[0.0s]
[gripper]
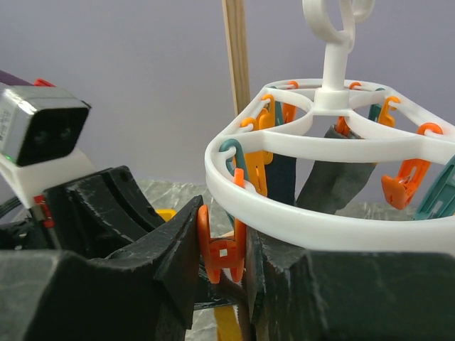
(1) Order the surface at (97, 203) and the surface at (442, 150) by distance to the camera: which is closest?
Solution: the surface at (442, 150)
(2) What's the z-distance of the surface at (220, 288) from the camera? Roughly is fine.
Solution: 7 inches
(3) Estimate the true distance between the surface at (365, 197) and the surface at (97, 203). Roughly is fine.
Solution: 27 inches
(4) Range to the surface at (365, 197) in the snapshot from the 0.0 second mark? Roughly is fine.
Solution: 28 inches
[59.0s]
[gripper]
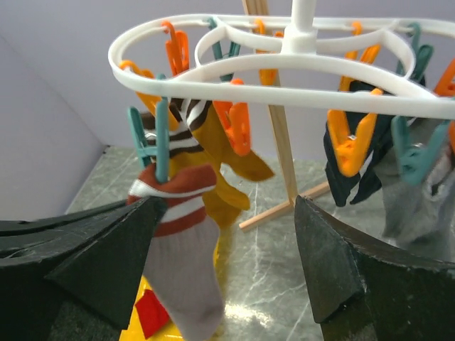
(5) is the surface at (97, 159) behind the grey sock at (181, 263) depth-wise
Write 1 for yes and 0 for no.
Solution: 1
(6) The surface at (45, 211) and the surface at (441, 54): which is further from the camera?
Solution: the surface at (45, 211)
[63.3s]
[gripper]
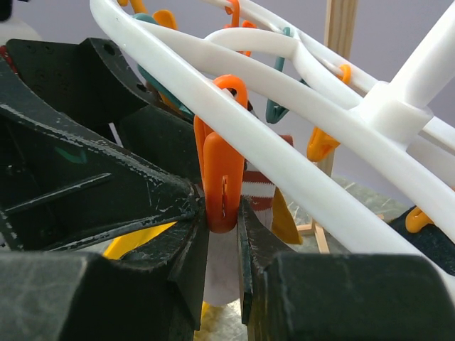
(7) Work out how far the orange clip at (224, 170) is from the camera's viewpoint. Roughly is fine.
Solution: 4 inches
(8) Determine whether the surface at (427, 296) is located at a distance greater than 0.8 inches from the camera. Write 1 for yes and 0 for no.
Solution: 1
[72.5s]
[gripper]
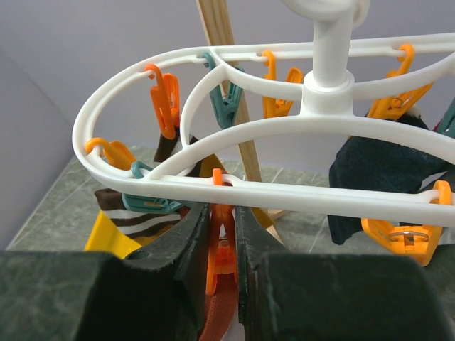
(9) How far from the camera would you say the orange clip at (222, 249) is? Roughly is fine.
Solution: 6 inches
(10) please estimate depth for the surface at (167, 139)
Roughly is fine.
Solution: 9 inches
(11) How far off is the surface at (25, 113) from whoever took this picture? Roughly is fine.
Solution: 30 inches
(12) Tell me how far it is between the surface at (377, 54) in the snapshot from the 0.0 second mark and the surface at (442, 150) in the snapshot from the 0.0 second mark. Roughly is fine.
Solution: 16 inches
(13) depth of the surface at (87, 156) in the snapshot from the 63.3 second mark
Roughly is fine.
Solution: 4 inches
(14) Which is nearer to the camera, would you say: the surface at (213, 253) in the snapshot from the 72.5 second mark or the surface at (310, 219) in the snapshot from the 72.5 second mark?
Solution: the surface at (213, 253) in the snapshot from the 72.5 second mark
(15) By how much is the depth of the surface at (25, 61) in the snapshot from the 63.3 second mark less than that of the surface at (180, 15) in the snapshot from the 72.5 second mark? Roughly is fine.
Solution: 12 inches
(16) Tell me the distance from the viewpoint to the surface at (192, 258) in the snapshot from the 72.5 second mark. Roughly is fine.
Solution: 3 inches
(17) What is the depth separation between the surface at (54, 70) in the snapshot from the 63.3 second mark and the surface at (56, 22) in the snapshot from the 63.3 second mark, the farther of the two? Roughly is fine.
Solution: 20 inches
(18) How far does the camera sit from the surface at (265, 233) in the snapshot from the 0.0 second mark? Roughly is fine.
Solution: 4 inches
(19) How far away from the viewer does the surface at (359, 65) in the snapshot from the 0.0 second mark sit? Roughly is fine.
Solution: 19 inches
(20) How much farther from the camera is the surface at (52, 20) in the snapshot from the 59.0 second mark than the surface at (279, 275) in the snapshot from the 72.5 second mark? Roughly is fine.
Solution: 23 inches
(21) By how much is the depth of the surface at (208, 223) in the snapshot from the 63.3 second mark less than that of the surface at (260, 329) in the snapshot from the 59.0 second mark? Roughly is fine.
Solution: 16 inches
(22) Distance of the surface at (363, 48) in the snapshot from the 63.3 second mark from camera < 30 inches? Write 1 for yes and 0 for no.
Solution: 1
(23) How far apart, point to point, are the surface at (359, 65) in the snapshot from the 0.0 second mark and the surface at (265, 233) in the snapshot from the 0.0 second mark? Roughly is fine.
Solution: 20 inches
